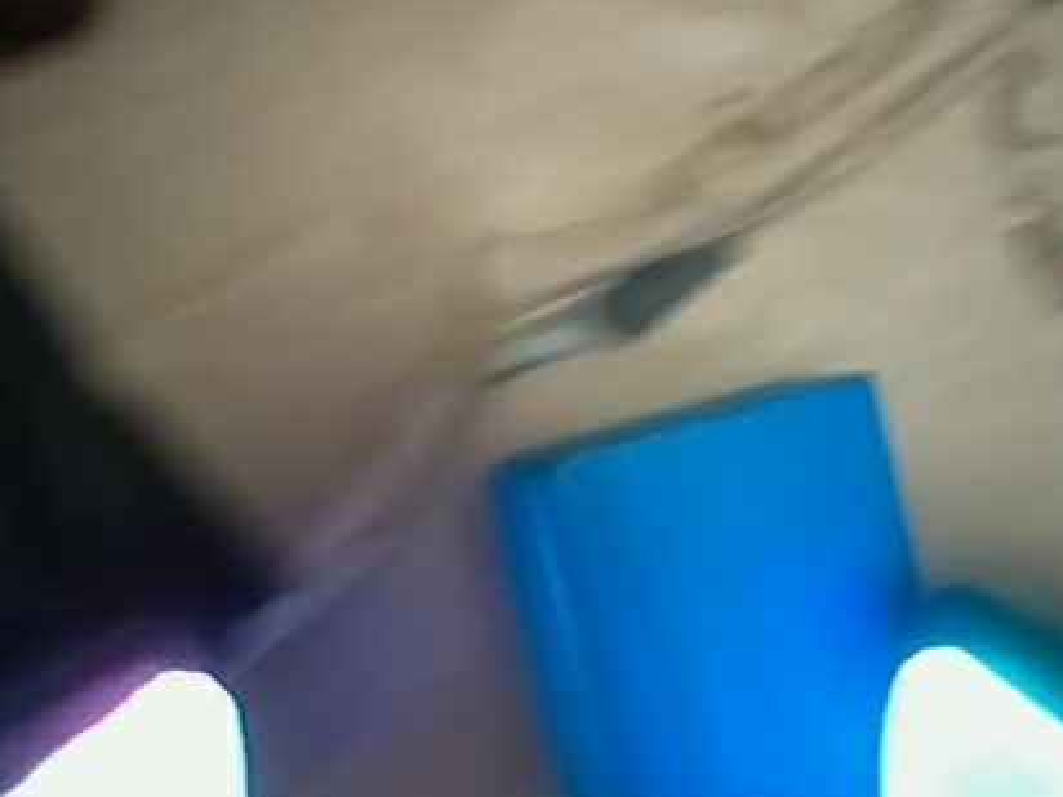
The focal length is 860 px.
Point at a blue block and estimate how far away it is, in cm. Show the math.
Location: (708, 560)
Endpoints: (550, 735), (892, 671)
Size in the image = √((892 - 550)² + (735 - 671)²) = 348 px
True size ≈ 2.7 cm
Distance from the camera = focal length · true size / size in the image = 860 · 2.7 / 348 = 6.7 cm
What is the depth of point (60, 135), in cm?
7.6
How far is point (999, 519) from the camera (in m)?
0.07
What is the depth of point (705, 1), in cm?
7.7
